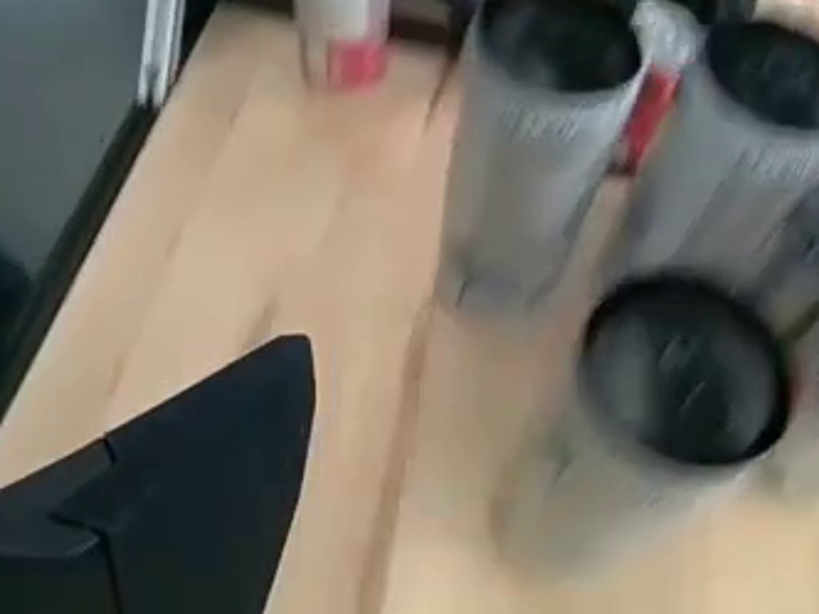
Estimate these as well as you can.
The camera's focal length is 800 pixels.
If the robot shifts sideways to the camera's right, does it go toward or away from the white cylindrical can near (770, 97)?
Toward.
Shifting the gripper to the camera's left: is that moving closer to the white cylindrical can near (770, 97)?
No.
